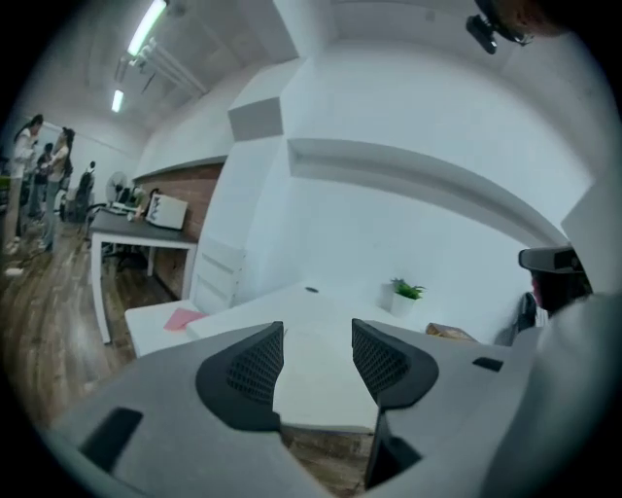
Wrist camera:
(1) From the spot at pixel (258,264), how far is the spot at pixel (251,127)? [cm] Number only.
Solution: 80.3
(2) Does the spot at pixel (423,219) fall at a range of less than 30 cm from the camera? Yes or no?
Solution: No.
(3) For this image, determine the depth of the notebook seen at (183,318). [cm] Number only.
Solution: 54.6
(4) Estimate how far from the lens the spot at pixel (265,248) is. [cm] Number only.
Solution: 81.0
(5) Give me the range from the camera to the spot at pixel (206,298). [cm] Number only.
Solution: 70.4
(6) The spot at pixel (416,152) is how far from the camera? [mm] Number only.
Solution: 498
